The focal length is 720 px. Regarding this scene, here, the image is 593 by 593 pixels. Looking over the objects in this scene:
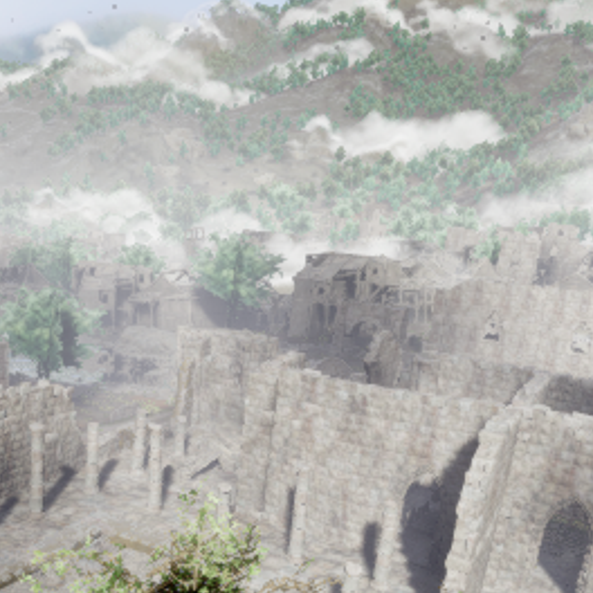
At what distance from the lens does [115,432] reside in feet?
122

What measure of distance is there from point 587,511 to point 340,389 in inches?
391

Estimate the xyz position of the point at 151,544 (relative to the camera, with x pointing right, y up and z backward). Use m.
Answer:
(-5.58, -9.59, -26.22)

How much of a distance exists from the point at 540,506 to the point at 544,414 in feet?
11.1

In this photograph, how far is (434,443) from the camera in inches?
1087

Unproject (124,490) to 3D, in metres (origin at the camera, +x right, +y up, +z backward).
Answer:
(-8.09, -9.17, -32.23)

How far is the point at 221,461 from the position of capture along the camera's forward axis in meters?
36.3

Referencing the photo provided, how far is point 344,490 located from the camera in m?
29.2

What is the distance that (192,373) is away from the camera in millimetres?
42795

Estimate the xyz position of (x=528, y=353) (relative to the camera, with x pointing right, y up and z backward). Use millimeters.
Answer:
(22672, -6137, -73461)

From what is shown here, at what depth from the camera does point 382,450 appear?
1122 inches

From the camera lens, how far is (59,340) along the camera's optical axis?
51.9 m

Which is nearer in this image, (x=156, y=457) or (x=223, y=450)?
(x=156, y=457)

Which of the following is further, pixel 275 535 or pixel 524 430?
pixel 275 535

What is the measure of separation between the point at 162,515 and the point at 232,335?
78.9 ft

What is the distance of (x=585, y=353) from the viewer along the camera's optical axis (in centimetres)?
7792

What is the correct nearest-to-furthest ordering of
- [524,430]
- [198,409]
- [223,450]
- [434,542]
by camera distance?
[524,430]
[434,542]
[223,450]
[198,409]

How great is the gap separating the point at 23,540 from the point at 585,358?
5889 cm

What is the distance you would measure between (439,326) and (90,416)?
41.2 meters

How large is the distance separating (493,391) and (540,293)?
3963cm

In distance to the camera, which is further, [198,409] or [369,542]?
[198,409]

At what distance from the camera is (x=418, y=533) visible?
102 ft

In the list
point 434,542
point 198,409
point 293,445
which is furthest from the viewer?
point 198,409
